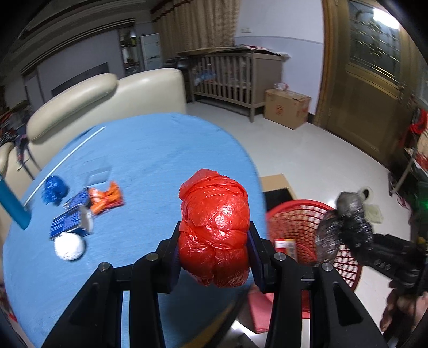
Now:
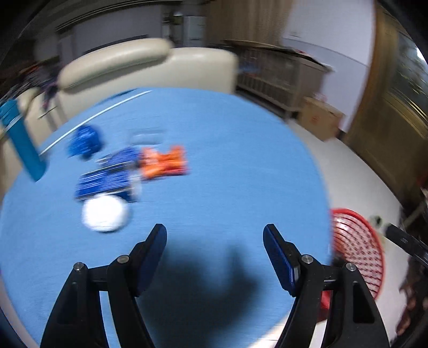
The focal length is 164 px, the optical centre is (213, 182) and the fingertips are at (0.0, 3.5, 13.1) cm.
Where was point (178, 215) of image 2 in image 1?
[119, 239]
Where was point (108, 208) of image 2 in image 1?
[68, 242]
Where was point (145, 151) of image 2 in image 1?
[92, 192]
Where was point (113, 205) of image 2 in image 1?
[73, 239]
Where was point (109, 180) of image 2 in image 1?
[68, 221]
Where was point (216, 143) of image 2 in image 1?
[153, 168]
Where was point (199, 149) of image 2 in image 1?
[138, 178]
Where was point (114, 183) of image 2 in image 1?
[71, 223]
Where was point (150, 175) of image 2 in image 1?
[97, 211]
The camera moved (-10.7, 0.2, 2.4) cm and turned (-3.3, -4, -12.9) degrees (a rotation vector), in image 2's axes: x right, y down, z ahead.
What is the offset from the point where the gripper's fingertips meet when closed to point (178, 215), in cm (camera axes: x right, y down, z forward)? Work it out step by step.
Same point in image 1: (119, 239)
Lens distortion: too large to triangulate
Depth by eye ≈ 21.3 cm
Right of the camera ≈ -4.7 cm
Down from the camera ≈ 4.5 cm
Offset = (right, down, depth) - fingertips = (-4.7, 4.5, 21.3) - (0.0, 3.5, 13.1) = (-4.7, 1.0, 8.2) cm
Is that point where the fingertips would close? no
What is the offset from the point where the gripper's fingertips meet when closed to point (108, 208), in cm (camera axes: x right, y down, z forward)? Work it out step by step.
Same point in image 1: (68, 242)
Lens distortion: too large to triangulate
Depth by eye ≈ 16.7 cm
Right of the camera ≈ -12.7 cm
Down from the camera ≈ 3.2 cm
Offset = (right, down, depth) - fingertips = (-12.7, 3.2, 16.7) - (0.0, 3.5, 13.1) = (-12.7, -0.3, 3.6) cm
Is that point where the fingertips would close? no
